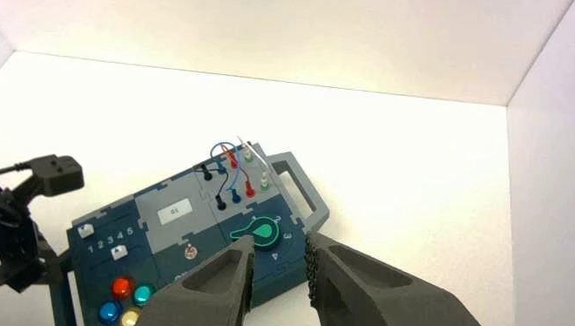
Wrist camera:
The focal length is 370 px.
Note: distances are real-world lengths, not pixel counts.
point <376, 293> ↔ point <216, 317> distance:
37 millimetres.
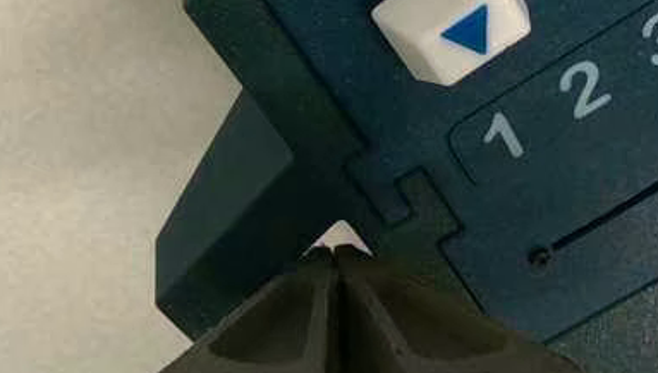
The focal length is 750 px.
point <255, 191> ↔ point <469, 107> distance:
39 millimetres.
